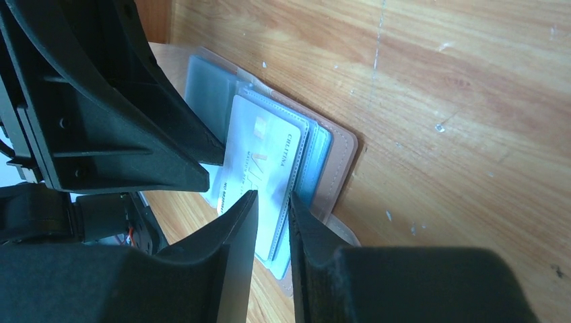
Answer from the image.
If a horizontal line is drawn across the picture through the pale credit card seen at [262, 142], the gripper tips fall below it.
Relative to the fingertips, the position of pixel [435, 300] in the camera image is lower.
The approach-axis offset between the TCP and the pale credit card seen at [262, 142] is 1.1 inches.
